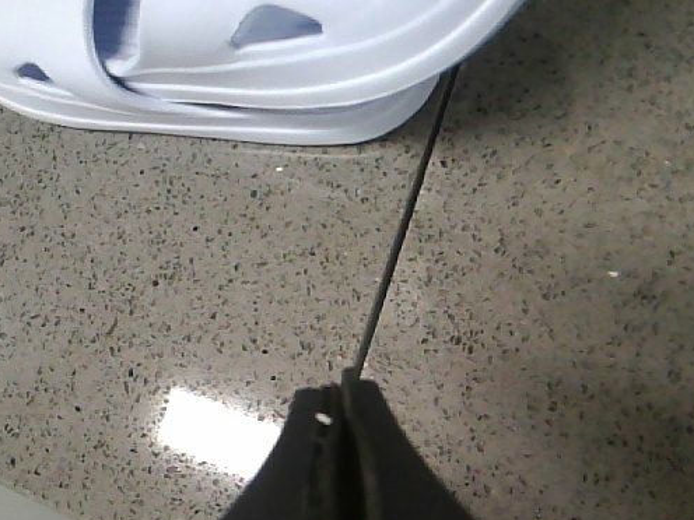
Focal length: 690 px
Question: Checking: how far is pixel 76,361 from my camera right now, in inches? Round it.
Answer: about 11 in

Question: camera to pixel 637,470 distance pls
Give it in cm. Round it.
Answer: about 22 cm

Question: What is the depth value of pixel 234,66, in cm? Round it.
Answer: about 22 cm

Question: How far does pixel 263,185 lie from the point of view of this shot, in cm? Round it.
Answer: about 28 cm

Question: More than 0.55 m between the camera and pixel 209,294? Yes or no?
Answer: no

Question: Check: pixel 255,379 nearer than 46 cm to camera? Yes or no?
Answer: yes

